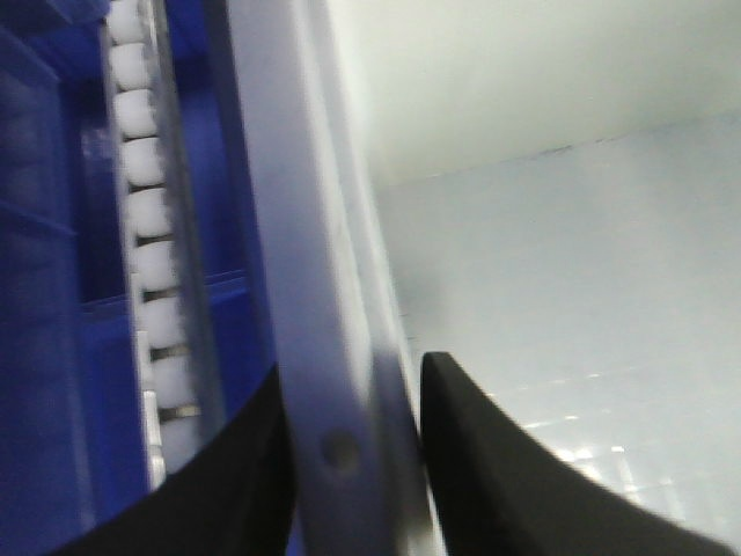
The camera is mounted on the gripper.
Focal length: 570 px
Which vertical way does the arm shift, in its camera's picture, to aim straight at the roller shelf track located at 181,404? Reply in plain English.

Head down to aim at the roller shelf track located at 181,404.

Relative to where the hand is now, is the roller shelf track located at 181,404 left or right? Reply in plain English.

Looks like left.

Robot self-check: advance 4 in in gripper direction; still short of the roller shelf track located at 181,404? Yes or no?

Yes

